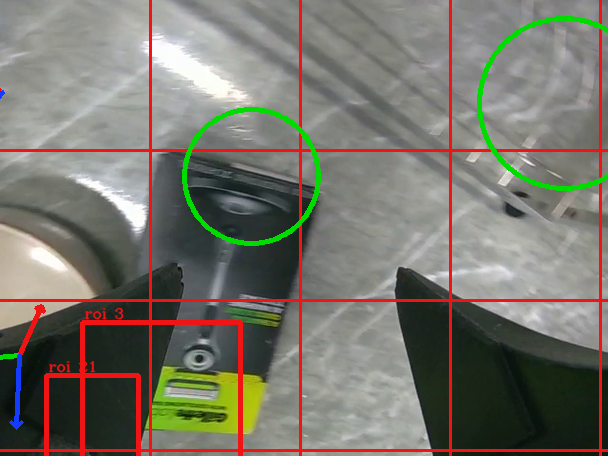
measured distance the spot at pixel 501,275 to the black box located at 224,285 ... 26.3cm.
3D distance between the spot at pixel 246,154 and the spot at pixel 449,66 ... 16.8cm.
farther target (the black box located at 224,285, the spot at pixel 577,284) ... The spot at pixel 577,284.
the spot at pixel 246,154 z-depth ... 26.3cm.
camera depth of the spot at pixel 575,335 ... 39.2cm.
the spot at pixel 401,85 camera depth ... 27.6cm.
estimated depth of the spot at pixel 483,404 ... 7.6cm.
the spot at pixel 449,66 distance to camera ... 28.0cm.
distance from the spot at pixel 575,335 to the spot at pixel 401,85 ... 33.0cm.
